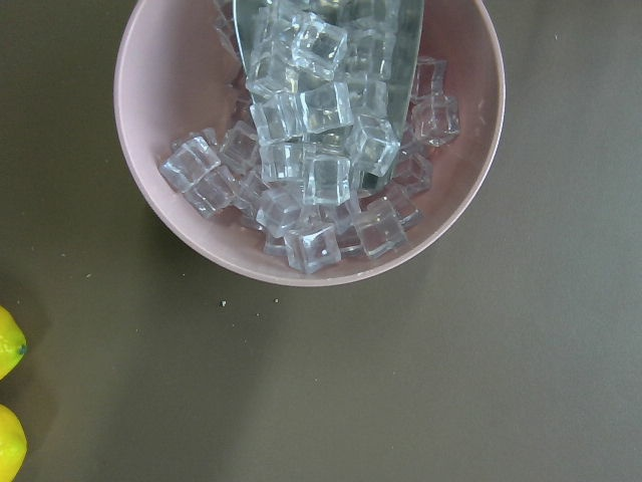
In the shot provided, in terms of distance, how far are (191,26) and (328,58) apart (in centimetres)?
9.5

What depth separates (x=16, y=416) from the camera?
32.6cm

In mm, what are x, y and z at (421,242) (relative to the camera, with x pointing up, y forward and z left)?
(-2, 232, -50)

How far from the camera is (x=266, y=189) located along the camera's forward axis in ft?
0.866

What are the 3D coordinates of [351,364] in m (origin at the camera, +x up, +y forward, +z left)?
(-0.087, 0.324, -0.020)

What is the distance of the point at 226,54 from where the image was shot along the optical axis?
304 mm

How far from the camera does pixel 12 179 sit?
0.334 meters

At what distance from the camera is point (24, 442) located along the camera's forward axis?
1.021ft

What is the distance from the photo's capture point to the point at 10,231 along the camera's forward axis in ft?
1.090

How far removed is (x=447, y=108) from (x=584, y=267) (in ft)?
0.500

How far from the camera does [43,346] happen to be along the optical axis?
328mm

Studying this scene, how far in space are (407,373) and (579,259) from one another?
0.470 ft

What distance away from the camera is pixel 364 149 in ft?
0.784

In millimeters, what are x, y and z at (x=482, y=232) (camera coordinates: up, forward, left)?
(5, 326, -112)

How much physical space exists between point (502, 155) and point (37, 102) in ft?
1.102

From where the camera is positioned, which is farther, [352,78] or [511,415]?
[511,415]

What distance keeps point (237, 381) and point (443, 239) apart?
176mm

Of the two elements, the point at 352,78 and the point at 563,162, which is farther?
the point at 563,162

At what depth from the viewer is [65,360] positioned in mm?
328

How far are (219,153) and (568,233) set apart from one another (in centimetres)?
24.3
